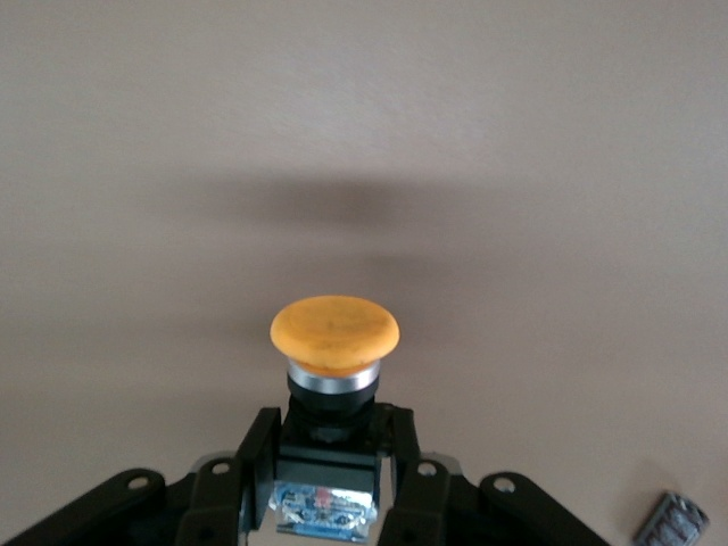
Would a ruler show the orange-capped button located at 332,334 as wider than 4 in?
no
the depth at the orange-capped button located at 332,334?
The depth is 143 mm.
